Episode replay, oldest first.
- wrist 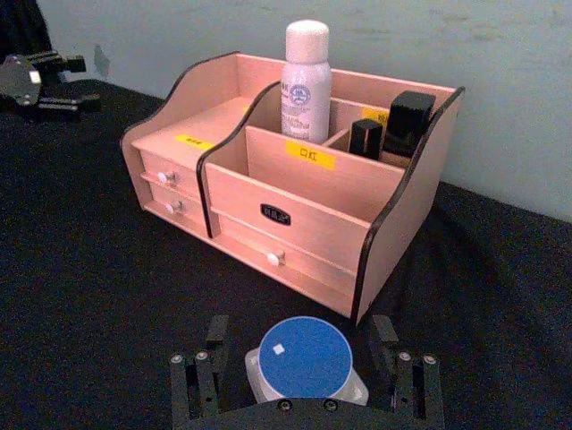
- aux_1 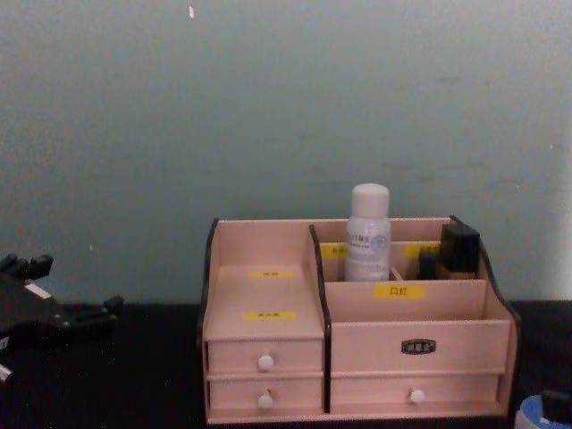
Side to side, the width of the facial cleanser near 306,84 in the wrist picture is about 4.3 centimetres.
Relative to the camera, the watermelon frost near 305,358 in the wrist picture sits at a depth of 19.9 centimetres.
